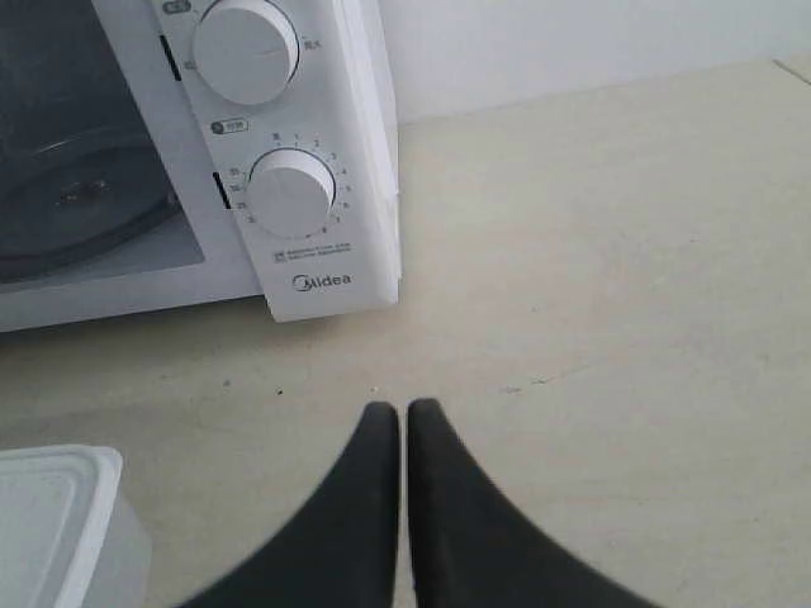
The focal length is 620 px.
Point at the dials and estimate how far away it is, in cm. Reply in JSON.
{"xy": [293, 193], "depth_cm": 32.3}
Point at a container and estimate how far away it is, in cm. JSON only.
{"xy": [51, 519], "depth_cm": 23.4}
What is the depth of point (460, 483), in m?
0.085
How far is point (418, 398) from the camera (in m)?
0.348
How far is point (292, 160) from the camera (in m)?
0.316
